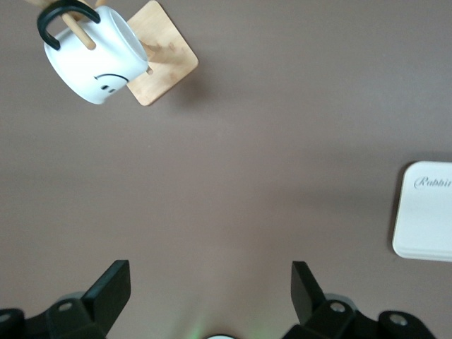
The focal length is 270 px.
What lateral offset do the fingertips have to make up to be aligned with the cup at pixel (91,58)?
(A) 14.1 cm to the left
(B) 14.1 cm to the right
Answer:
A
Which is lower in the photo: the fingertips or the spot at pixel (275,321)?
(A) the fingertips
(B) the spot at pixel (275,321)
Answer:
B
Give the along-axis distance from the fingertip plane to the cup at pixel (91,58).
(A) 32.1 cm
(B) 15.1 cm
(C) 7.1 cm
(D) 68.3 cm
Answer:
B
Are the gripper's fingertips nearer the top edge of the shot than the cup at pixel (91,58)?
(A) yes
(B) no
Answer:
B
